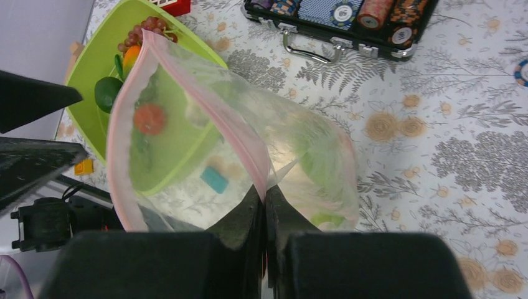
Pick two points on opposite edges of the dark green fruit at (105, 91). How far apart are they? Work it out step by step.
Actual span: about 6.6 cm
Endpoints: (99, 107), (112, 77)
Span in pixels = sqrt((112 - 99)^2 + (107 - 77)^2) = 33 px
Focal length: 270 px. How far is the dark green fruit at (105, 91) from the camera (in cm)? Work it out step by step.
Distance = focal length * actual span / span in pixels = 270 * 6.6 / 33 = 54.0 cm
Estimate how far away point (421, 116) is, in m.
0.385
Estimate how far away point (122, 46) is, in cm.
57.4
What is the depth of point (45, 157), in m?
0.184
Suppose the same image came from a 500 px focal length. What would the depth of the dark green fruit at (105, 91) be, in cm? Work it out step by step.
Distance = focal length * actual span / span in pixels = 500 * 6.6 / 33 = 100.0 cm
